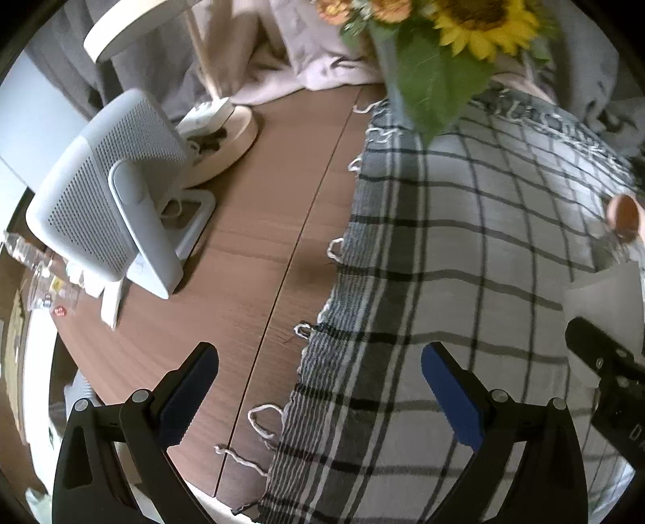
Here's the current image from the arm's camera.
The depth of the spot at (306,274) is 9in.
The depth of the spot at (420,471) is 5in.
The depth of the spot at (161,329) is 9in.
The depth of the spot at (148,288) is 9in.
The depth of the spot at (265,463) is 6in.
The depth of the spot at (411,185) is 9in.
